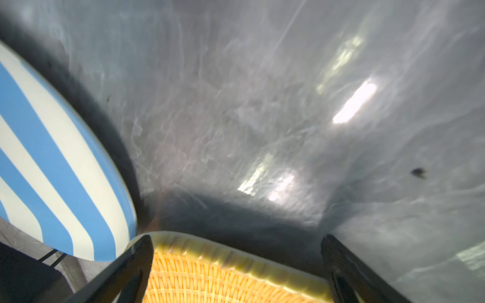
If the blue-striped plate at (52, 162) were pushed a little toward the right edge of the frame, would it get farther from the centre?
no
Turning the picture 90 degrees anticlockwise into portrait, which half would hold the blue-striped plate at (52, 162), the top or bottom?
bottom
